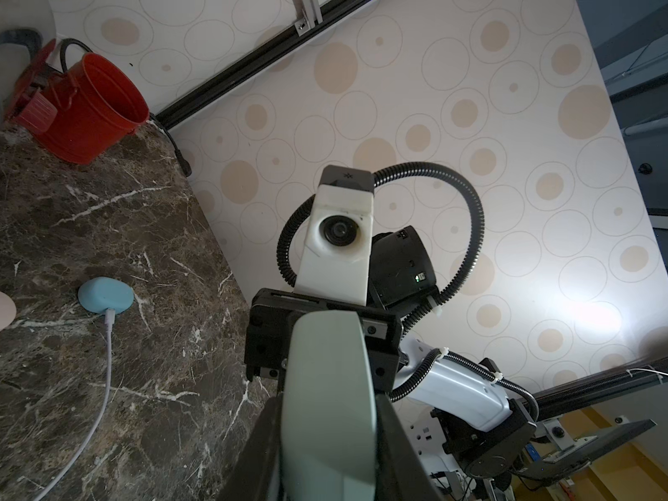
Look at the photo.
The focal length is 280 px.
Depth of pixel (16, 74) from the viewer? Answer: Estimated at 19.7 cm.
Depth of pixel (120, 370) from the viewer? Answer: Estimated at 35.2 cm.
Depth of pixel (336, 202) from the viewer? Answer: Estimated at 14.1 cm.
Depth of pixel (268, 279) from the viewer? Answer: Estimated at 76.8 cm.
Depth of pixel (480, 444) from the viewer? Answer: Estimated at 37.8 cm.
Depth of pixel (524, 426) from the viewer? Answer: Estimated at 34.9 cm.
